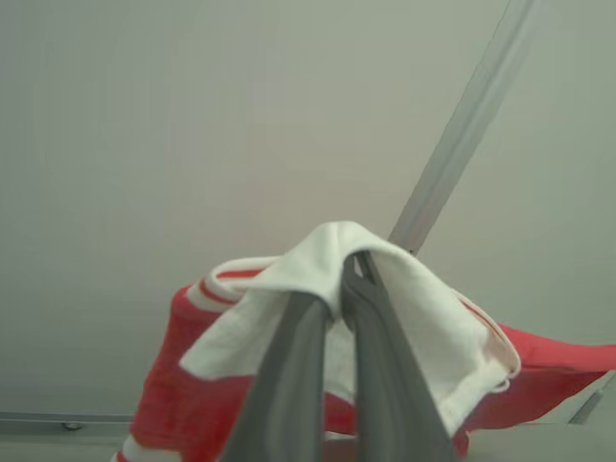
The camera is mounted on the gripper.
Give the depth of pixel (248, 201) relative to the camera.
A: 45 cm B: 81 cm C: 144 cm D: 258 cm
-> A
For pixel (348, 131) and pixel (47, 59), whose distance to the camera is larger?
A: pixel (348, 131) B: pixel (47, 59)
-> A
the depth at pixel (588, 90)?
A: 54 cm B: 28 cm
-> A
What depth would a depth sensor at the camera report for pixel (157, 285)?
A: 87 cm B: 47 cm C: 162 cm
-> B
Pixel (308, 125) vs pixel (586, 207), which is nearer the lens?
A: pixel (308, 125) B: pixel (586, 207)
-> A
Determine the distance from pixel (308, 125) to pixel (348, 131).
A: 12 cm B: 6 cm
-> B
